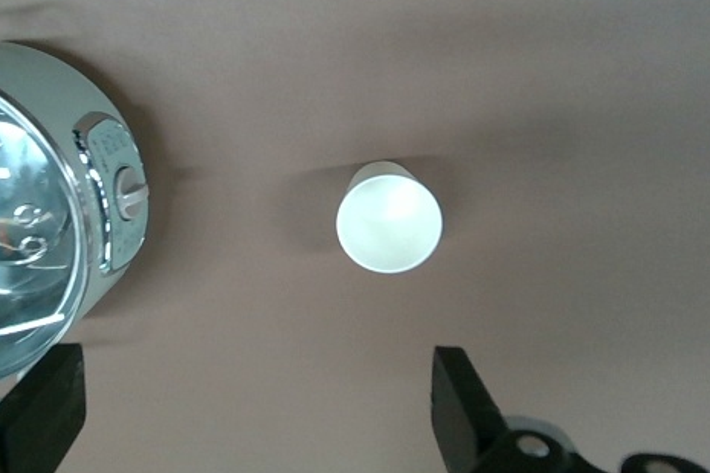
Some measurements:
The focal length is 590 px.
How far are the fingers' ends from the cup?
=> From the fingertips, the distance to the cup comes to 0.290 m.
